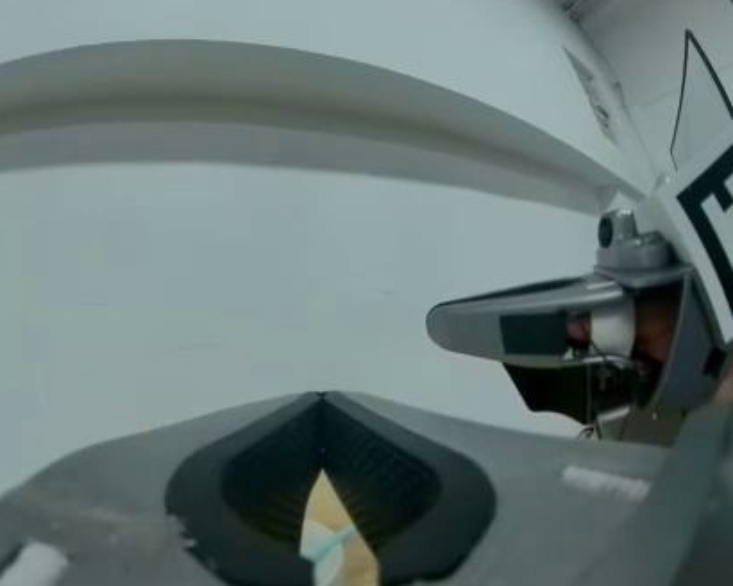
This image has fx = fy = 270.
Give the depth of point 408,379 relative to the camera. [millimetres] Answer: 600 millimetres
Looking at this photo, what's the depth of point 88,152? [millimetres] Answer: 291 millimetres
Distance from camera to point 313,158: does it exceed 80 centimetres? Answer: no
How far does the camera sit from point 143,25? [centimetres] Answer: 20.4 centimetres
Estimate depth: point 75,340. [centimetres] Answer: 30.5 centimetres
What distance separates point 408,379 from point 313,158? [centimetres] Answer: 51.5 centimetres
